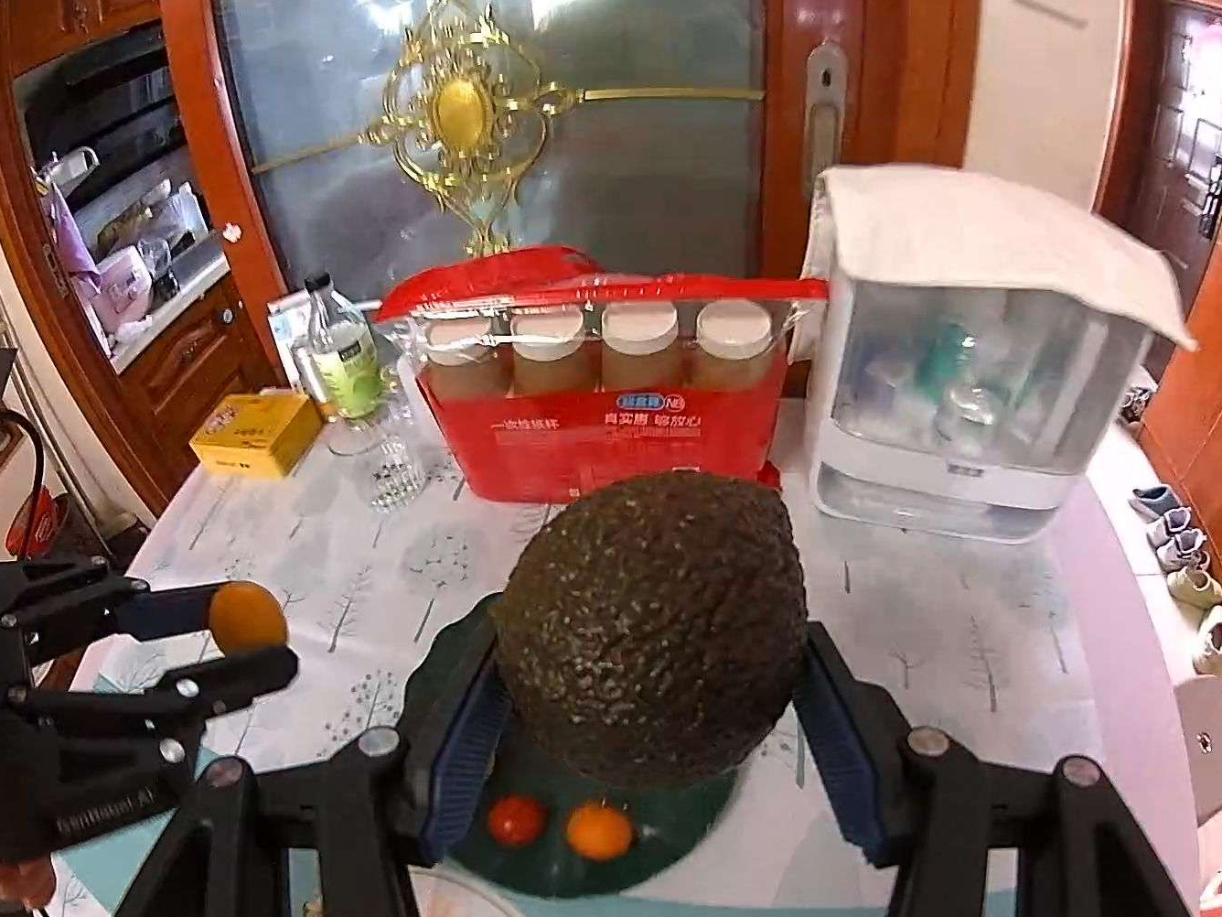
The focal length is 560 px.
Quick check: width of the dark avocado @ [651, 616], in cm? It measures about 5.8 cm.
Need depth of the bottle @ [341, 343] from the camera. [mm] 536 mm or so.
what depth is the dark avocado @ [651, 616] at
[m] The camera is 0.088 m from the dark avocado @ [651, 616].
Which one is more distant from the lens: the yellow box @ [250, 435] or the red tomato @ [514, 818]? The yellow box is further.
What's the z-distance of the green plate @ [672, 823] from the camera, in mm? Looks like 306 mm.
